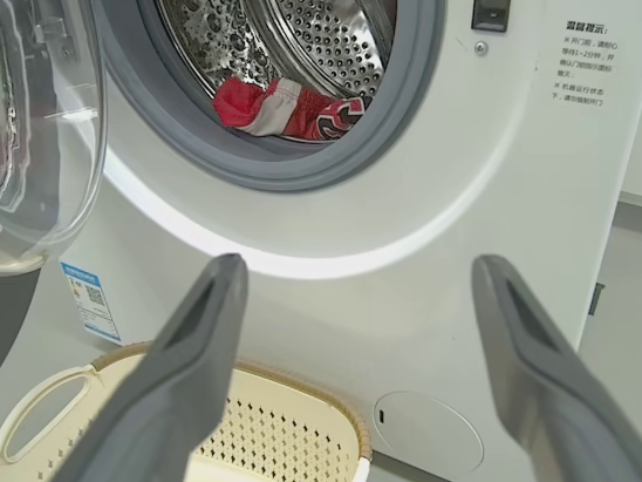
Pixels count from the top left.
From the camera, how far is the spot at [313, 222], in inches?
about 19.4 inches
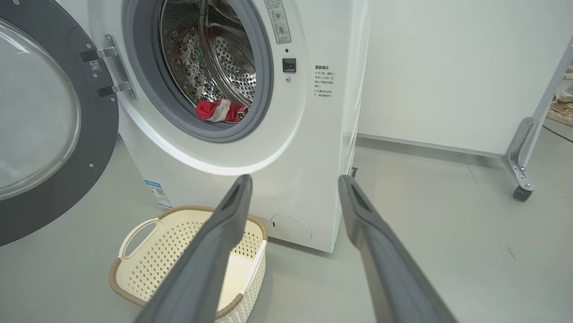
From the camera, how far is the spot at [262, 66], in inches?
about 14.2 inches
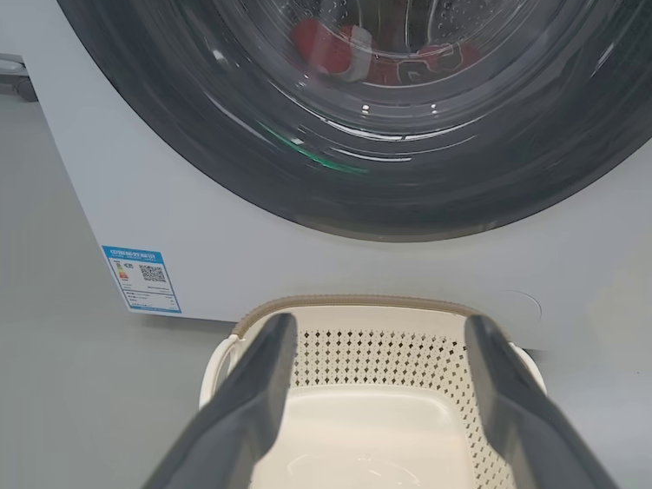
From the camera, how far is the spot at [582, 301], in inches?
about 17.9 inches
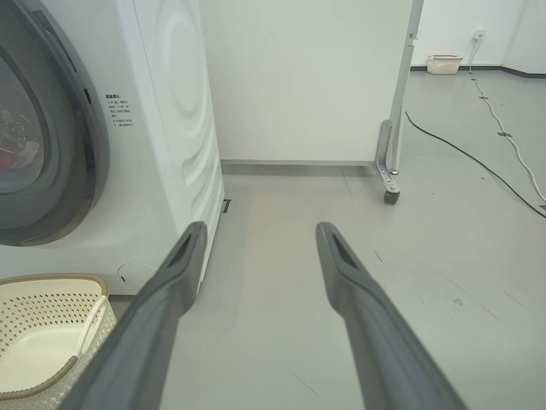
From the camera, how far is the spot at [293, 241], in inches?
about 31.9 inches
